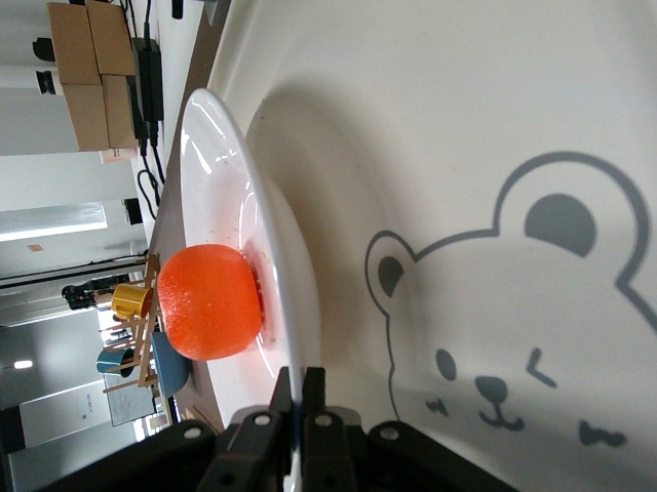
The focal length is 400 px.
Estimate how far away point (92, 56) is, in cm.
76.3
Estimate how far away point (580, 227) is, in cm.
9.0
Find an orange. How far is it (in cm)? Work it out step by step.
Position in the image: (206, 282)
Edge pixels: (198, 245), (220, 356)
Size in pixels = sqrt((220 - 198)^2 + (356 - 245)^2) = 113 px
Actual size: about 6.6 cm
Depth = focal length * actual size / size in pixels = 400 * 6.6 / 113 = 23.4 cm
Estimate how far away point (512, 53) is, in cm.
9.7
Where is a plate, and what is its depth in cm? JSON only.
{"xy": [236, 209], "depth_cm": 25.3}
